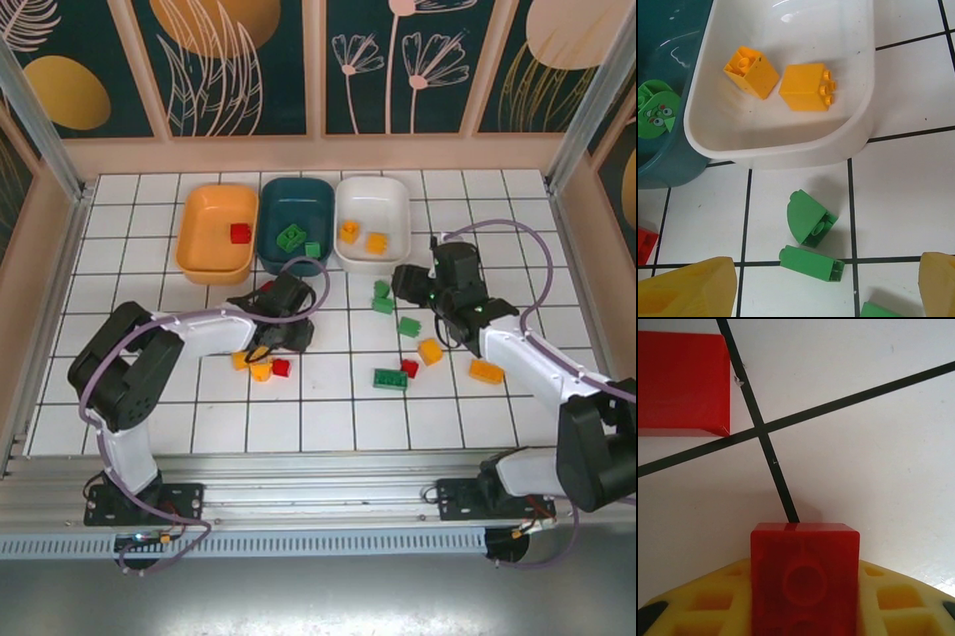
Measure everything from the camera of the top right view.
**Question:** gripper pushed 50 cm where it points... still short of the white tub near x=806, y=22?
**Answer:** No.

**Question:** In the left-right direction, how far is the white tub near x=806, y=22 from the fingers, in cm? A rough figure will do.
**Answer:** Something like 2 cm to the left.

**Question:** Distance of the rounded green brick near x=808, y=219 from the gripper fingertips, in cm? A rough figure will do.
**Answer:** roughly 12 cm

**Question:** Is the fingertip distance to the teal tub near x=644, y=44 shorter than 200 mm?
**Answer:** No.

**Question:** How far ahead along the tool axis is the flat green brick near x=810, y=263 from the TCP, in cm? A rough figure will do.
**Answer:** 8 cm from the fingertips.

